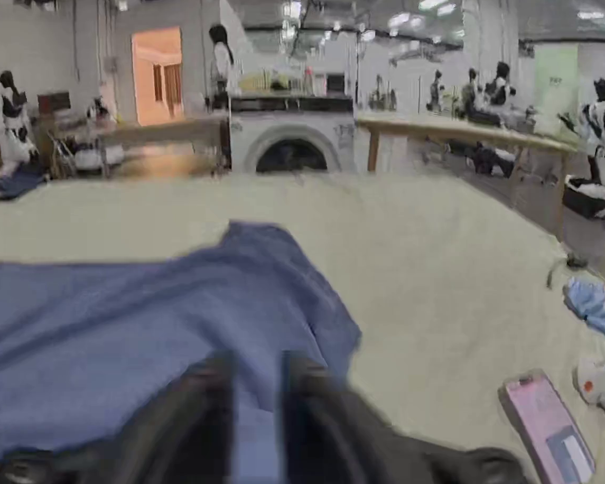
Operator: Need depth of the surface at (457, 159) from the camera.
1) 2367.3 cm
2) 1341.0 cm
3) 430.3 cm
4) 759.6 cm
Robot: 3
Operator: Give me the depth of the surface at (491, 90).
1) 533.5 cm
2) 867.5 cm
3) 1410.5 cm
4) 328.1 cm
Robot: 4
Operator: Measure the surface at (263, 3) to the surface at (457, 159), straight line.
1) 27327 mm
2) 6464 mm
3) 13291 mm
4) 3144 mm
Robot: 2
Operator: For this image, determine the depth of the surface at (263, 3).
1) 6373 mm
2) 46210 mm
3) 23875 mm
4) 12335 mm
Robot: 1
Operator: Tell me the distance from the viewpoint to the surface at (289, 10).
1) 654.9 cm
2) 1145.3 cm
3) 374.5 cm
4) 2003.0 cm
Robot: 1
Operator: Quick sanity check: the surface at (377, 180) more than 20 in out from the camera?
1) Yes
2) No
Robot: 1
